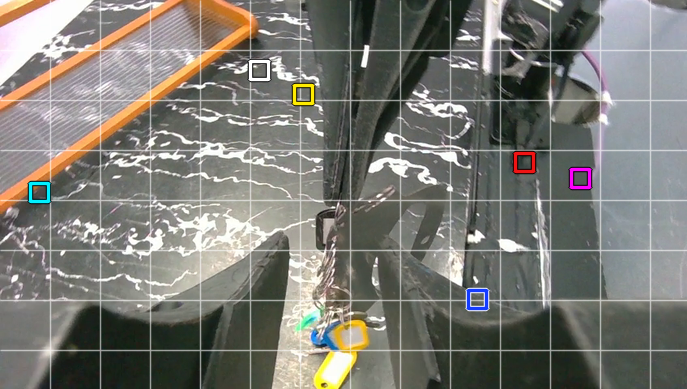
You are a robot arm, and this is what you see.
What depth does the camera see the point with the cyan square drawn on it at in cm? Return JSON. {"value_cm": 41.9}
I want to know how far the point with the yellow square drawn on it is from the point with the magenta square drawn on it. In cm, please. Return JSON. {"value_cm": 35.1}
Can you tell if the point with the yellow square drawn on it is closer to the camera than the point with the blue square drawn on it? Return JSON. {"value": false}
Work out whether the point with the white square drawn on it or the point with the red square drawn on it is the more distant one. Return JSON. {"value": "point with the white square drawn on it"}
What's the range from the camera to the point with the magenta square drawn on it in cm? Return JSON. {"value_cm": 38.3}
